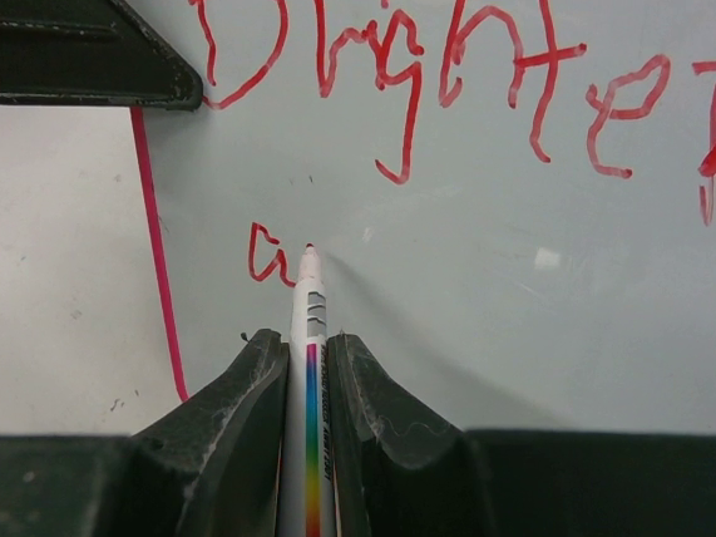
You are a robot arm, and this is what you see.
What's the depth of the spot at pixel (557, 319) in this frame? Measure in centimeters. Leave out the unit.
18.3
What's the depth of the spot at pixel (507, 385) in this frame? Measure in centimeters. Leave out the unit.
19.9
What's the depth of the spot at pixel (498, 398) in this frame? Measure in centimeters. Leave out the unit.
20.3
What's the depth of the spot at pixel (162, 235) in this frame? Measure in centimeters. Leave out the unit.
24.2
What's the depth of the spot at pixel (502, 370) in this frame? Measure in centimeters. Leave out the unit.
19.8
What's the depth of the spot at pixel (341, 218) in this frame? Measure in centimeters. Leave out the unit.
20.1
